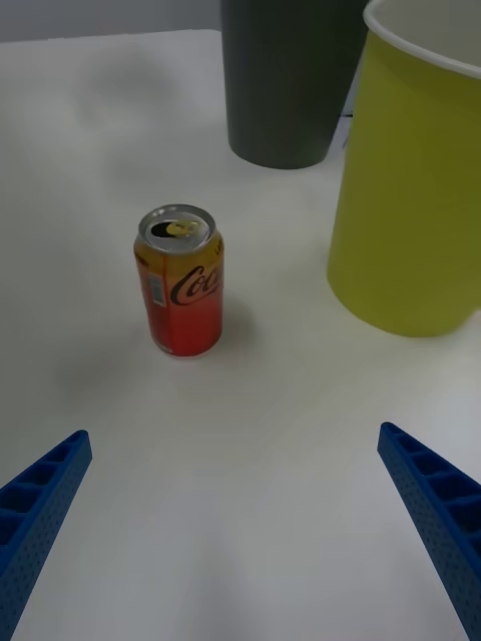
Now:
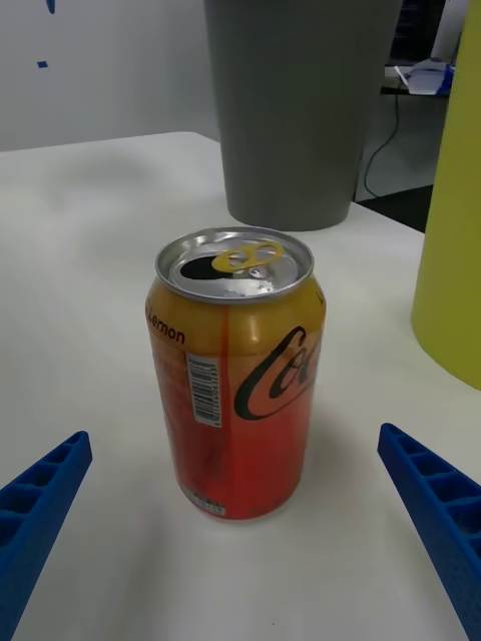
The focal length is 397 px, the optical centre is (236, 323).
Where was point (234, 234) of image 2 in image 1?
[181, 212]
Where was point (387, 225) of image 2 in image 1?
hidden
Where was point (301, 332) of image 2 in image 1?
[201, 268]
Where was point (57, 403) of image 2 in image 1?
[87, 283]
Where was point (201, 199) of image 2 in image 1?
[210, 123]
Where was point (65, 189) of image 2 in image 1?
[95, 99]
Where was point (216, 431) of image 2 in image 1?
[163, 308]
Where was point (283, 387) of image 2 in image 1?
[193, 292]
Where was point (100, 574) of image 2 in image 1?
[107, 370]
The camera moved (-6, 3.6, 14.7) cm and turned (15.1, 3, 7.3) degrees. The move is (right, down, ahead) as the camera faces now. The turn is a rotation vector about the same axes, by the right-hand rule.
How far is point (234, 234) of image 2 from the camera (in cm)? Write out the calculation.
Match in image 1: (181, 212)
Lens distortion: small
With the camera's turn undone = (181, 212) rotated by (-15.1, -3, -7.3) degrees = (155, 328)
Disparity in y = 328 − 234 = 94 px
Pixels from centre = 328 − 323 = 5 px
Depth = (focal length × move down − pixels from centre × move ahead) / disparity = (397 × 3.6 − 5 × 14.7) / 94 = (1429.2 − 73.5) / 94 = 1355.7 / 94 = 14.4 cm
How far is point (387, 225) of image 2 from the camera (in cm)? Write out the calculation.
Match in image 1: hidden, so can't triangulate
Depth by eye ≈ 47.9 cm
